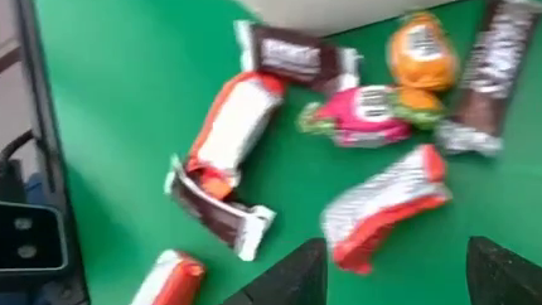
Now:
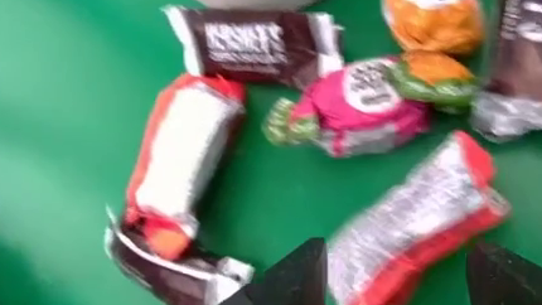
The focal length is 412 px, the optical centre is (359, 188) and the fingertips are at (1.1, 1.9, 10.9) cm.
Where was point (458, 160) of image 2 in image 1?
[422, 162]
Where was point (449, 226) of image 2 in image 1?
[408, 202]
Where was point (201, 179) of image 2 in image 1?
[246, 148]
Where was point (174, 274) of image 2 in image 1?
[219, 210]
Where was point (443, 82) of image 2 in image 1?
[420, 109]
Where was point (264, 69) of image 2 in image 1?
[301, 77]
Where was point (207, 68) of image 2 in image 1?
[260, 68]
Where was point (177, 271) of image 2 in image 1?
[221, 208]
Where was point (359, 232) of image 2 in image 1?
[350, 199]
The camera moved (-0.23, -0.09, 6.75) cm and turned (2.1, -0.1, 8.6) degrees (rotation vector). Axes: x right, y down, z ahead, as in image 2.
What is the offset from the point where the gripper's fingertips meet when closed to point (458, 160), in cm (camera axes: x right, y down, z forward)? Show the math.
In image 1: (422, 162)
Lens distortion: small
Corrected for the turn = (422, 162) rotated by (-2.1, 0.1, -8.6) degrees = (419, 168)
Parallax in x = 419 - 458 = -39 px
Pixels from centre = 419 - 359 = 60 px
Depth = (focal length · move right - pixels from centre · move ahead) / parallax = (412 · (-0.23) - 60 · 6.75) / (-39) = (-94.76 - 405) / (-39) = -499.76 / (-39) = 12.8 cm
Right of the camera = (x - centre x) · depth / focal length = (458 - 359) · 12.8 / 412 = 3.1 cm
Down from the camera = (y - centre y) · depth / focal length = (160 - 188) · 12.8 / 412 = -0.9 cm
Offset = (right, down, depth) - fingertips = (3.1, -0.9, 12.8) - (1.1, 1.9, 10.9) = (2.0, -2.8, 1.9) cm
Is that point where the fingertips would close? no
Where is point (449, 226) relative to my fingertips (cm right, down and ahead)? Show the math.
In image 1: (408, 202)
Lens distortion: small
Corrected for the turn = (408, 202) rotated by (-2.1, 0.1, -8.6) degrees = (411, 210)
Parallax in x = 411 - 449 = -38 px
Pixels from centre = 411 - 359 = 52 px
Depth = (focal length · move right - pixels from centre · move ahead) / parallax = (412 · (-0.23) - 52 · 6.75) / (-38) = (-94.76 - 351) / (-38) = -445.76 / (-38) = 11.7 cm
Right of the camera = (x - centre x) · depth / focal length = (449 - 359) · 11.7 / 412 = 2.6 cm
Down from the camera = (y - centre y) · depth / focal length = (226 - 188) · 11.7 / 412 = 1.1 cm
Offset = (right, down, depth) - fingertips = (2.6, 1.1, 11.7) - (1.1, 1.9, 10.9) = (1.5, -0.8, 0.8) cm
Is that point where the fingertips would close? maybe
